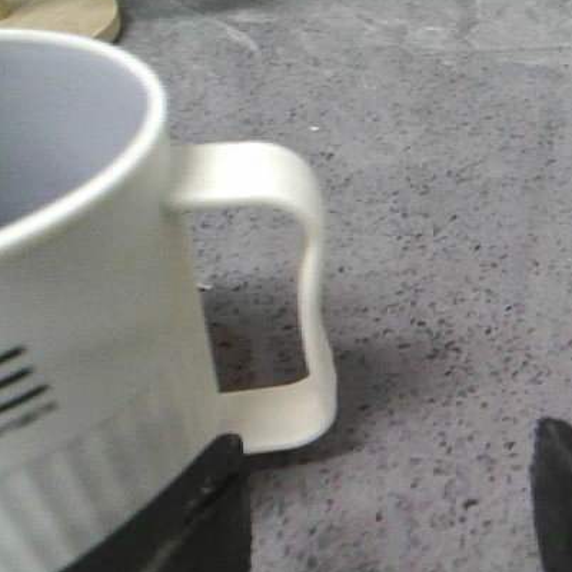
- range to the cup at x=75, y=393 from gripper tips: 0.054 m
